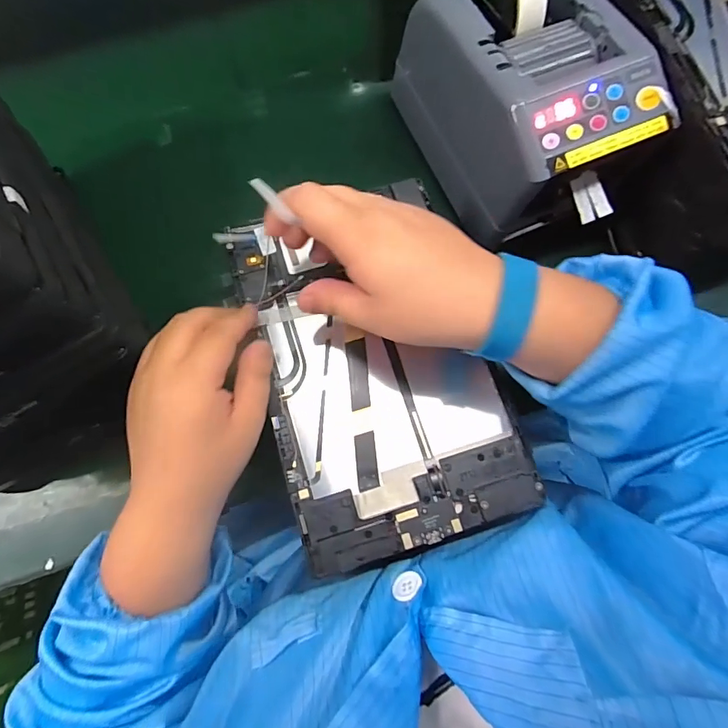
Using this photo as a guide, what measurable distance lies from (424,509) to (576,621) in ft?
0.304

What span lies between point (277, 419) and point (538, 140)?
0.779 feet

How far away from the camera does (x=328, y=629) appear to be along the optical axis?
0.248 meters

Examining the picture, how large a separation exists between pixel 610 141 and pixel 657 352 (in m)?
0.148

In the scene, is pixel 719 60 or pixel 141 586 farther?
pixel 719 60

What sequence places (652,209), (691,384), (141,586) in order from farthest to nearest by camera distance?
1. (652,209)
2. (141,586)
3. (691,384)

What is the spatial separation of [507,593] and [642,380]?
12.7cm

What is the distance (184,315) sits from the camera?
0.839 ft

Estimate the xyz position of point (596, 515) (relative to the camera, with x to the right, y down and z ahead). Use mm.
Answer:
(141, 92, 268)

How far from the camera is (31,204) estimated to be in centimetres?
24.0

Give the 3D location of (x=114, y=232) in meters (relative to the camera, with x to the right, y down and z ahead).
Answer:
(-0.228, -0.120, 0.404)

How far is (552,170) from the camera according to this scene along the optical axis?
27.5 centimetres

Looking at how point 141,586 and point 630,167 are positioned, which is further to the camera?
point 630,167

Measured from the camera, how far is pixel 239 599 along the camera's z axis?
41.6 cm

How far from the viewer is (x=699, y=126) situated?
0.898 ft

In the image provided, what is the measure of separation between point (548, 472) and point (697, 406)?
28.1 cm

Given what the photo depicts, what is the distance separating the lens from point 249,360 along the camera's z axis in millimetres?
267

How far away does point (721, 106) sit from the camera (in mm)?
272

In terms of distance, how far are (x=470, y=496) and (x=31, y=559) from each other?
340 millimetres

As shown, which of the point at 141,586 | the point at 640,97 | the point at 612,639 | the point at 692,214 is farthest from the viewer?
the point at 692,214

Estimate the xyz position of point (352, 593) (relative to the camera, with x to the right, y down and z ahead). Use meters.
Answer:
(-0.007, 0.140, 0.271)

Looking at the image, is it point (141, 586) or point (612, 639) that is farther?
point (141, 586)

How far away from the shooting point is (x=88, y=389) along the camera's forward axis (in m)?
0.281
